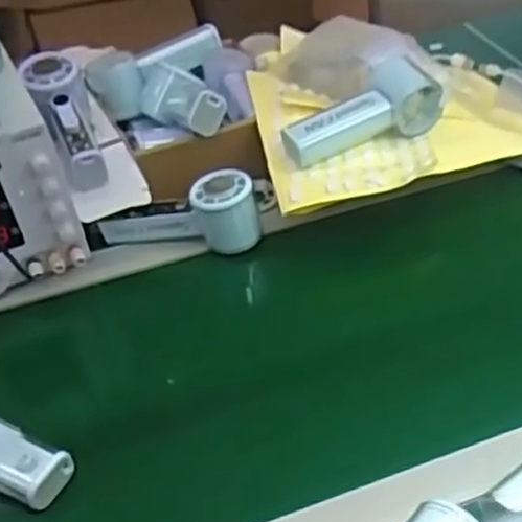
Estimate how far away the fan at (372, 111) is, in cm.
73.2
